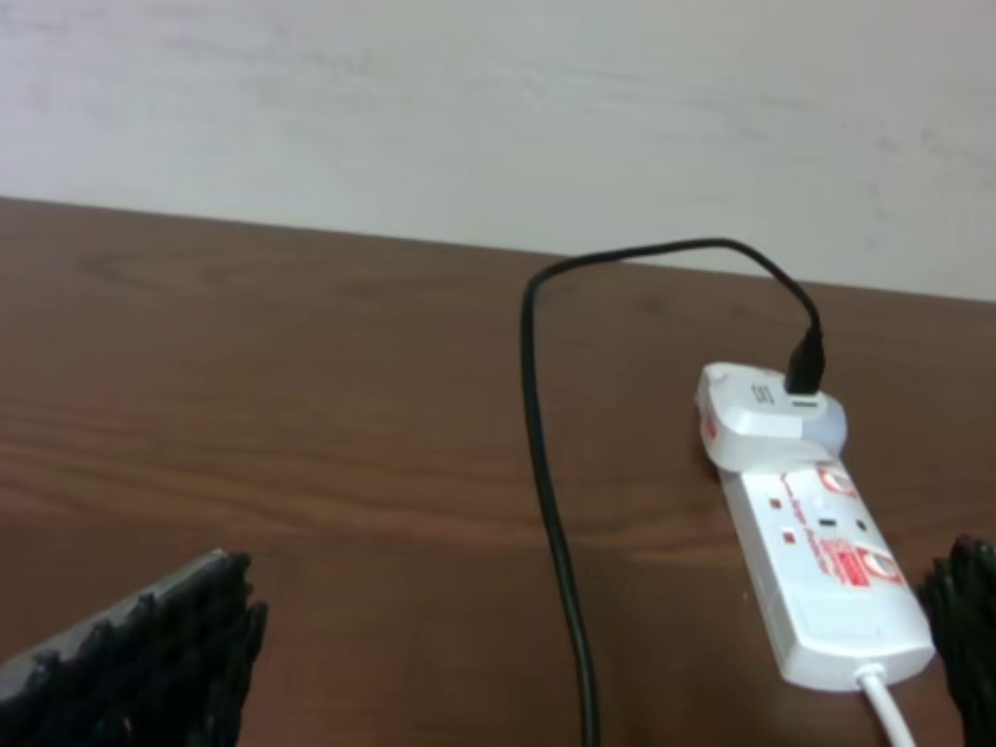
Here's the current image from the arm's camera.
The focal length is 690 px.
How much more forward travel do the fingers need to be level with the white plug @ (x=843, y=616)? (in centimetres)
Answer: Around 13 cm to go.
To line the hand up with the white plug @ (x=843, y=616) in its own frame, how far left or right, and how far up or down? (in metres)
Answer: You'd move 0.11 m to the right and 0.13 m down.
